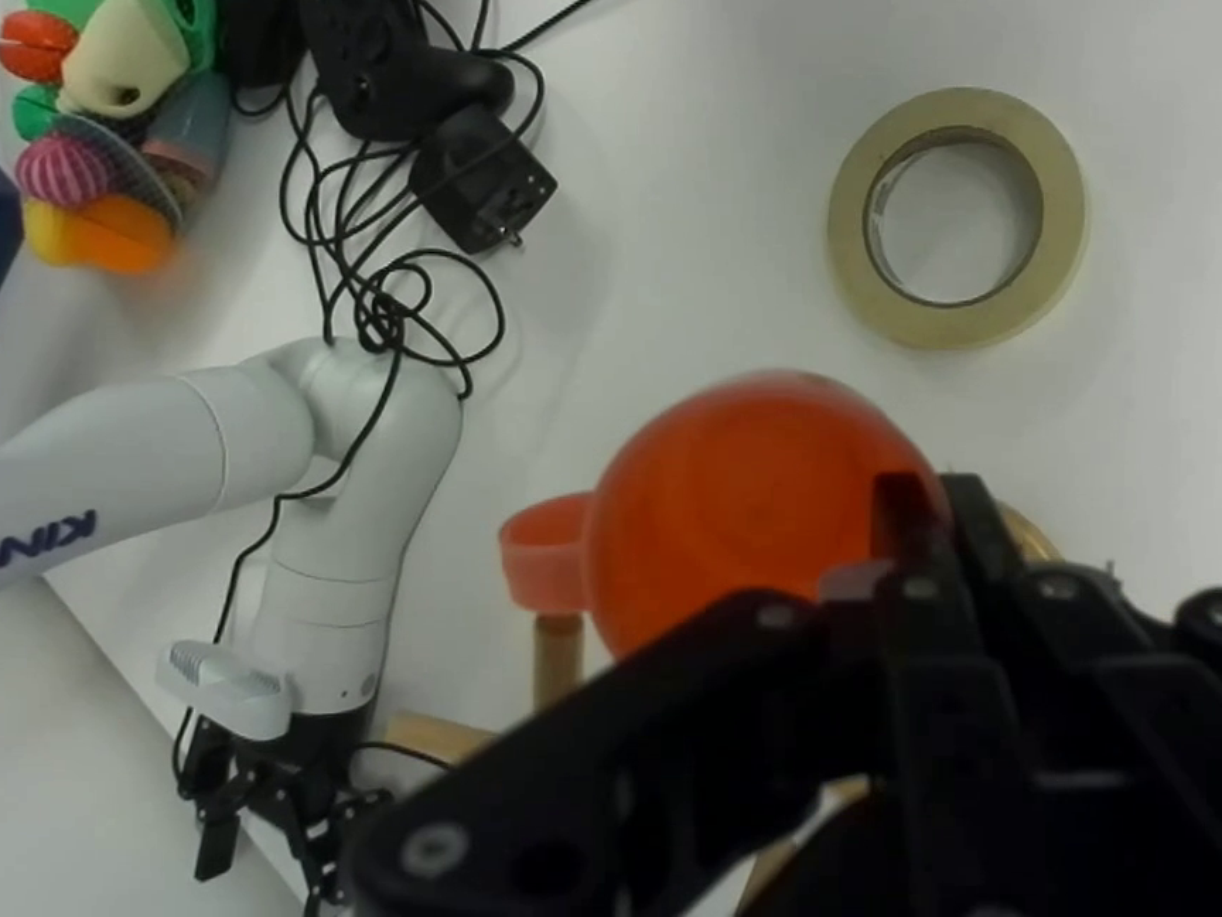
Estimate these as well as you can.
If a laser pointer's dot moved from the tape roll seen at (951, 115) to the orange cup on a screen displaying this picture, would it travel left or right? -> left
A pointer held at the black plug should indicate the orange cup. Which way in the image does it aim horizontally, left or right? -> right
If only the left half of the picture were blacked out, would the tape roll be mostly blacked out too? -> no
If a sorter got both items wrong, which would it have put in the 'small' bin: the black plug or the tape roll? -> the tape roll
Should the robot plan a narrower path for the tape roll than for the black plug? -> no
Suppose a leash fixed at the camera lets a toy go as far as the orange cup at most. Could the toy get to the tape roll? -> no
